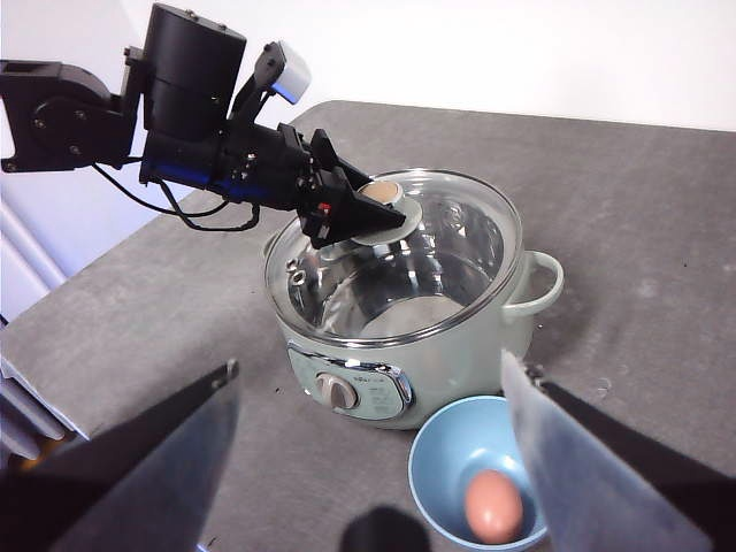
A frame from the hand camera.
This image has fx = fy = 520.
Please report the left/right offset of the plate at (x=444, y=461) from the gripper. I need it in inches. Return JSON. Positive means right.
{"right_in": 2}
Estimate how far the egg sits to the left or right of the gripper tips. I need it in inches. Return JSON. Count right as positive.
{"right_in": 3}
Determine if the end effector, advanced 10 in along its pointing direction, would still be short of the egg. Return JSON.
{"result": false}
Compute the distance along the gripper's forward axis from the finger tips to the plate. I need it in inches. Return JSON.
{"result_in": 9}
